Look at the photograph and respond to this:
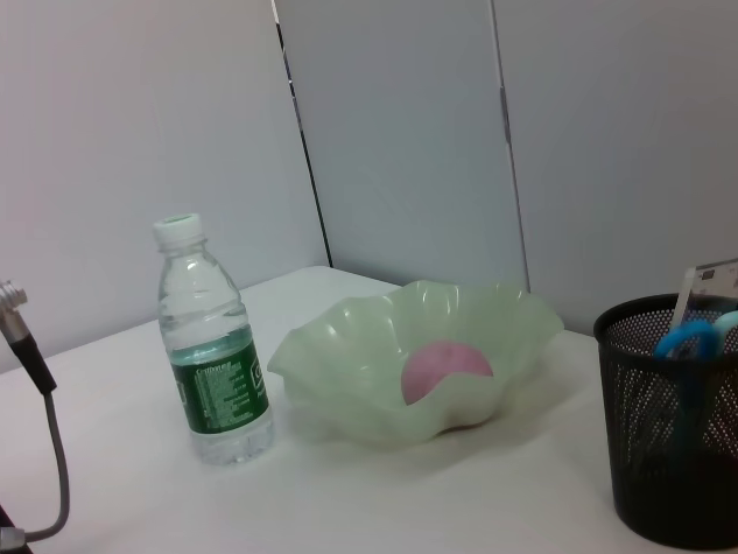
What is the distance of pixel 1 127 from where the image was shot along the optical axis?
771 millimetres

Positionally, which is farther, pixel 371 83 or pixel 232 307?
pixel 371 83

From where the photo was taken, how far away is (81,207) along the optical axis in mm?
827

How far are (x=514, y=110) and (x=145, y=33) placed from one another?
0.466 metres

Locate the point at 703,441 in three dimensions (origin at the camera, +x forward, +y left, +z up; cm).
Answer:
(32.4, -15.3, -7.5)

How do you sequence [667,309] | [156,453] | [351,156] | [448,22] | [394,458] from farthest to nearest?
[351,156]
[448,22]
[156,453]
[394,458]
[667,309]

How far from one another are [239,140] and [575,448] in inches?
24.17

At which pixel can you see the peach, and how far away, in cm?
(447,369), 47.5 cm

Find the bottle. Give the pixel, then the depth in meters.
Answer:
[212, 343], 0.482 meters

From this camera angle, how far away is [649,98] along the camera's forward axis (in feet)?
1.590

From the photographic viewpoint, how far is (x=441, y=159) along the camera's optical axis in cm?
70.4

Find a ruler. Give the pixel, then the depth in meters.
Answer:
(711,283), 0.300 meters

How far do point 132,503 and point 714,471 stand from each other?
36.2cm

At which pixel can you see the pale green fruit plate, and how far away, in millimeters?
[346,358], 589 millimeters

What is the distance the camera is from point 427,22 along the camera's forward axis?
65.9 cm

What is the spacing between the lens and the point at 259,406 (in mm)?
507

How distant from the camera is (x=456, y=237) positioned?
72.4 cm

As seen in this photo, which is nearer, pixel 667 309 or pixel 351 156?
pixel 667 309

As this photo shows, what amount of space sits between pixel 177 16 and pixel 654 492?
74.0 cm

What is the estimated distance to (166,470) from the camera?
51.7cm

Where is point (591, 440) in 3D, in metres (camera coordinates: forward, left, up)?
(0.448, -0.141, -0.103)
